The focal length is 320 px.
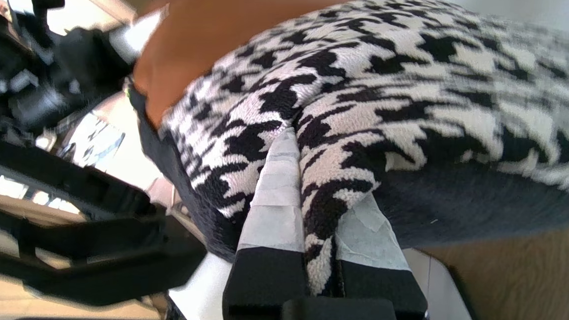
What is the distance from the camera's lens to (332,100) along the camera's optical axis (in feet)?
0.40

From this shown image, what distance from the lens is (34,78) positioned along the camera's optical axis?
0.32 metres

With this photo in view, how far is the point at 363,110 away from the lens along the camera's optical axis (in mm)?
116

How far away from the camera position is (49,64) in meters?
0.31

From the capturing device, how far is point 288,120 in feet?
0.42

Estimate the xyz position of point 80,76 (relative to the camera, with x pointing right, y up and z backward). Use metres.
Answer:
(-0.199, 0.082, -0.304)

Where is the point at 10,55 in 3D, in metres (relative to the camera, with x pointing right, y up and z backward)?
(-0.268, 0.102, -0.302)

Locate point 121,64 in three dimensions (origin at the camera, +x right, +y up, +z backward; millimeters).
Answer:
(-166, 98, -321)

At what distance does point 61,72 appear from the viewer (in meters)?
0.31

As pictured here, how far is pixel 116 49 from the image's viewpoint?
1.021 ft

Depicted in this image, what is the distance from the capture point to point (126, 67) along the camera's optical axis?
32.4cm

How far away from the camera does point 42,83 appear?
0.32 meters
